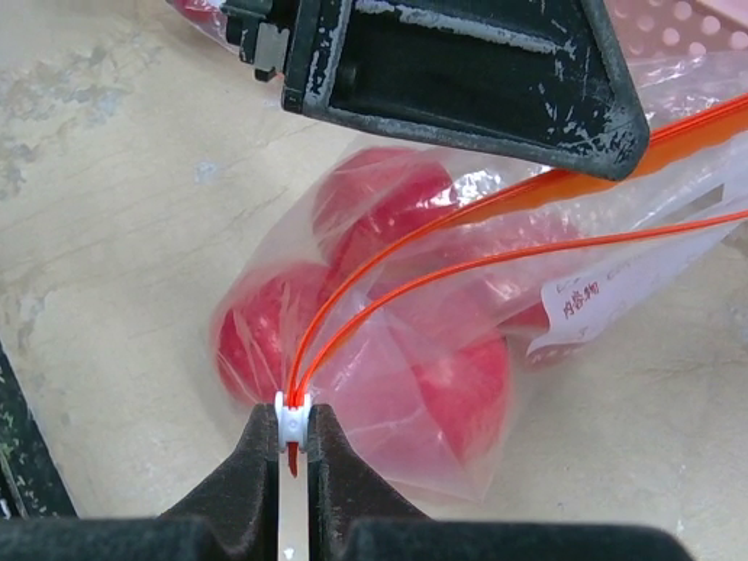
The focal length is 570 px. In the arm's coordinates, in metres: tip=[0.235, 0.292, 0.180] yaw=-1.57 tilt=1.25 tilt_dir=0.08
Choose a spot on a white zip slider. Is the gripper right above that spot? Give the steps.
White zip slider: pixel (294, 421)
Spot straight below the gripper: (366, 490)
Gap right in the image ≈ 0.005 m (measured parallel to the ground, though from here the point appears left of the landing spot)
Gap up in the image ≈ -0.006 m (measured parallel to the ground, though from here the point appears above the landing spot)
Image right, in the arm's axes = (cos(yaw), sin(yaw)) = (cos(-1.57), sin(-1.57)) = (0.001, -1.000)
Image up, in the arm's axes = (-sin(yaw), cos(yaw)) = (1.000, 0.001)
Move = gap right × image right + gap up × image up = 0.005 × (0.001, -1.000) + (-0.006) × (1.000, 0.001) = (-0.006, -0.005) m
Goal = tip + move = (0.235, 0.292) + (-0.006, -0.005) = (0.229, 0.287) m
Length of the move = √((-0.006)² + (-0.005)²) = 0.008 m
Lined up (within 0.02 m)? 0.008 < 0.02, so yes
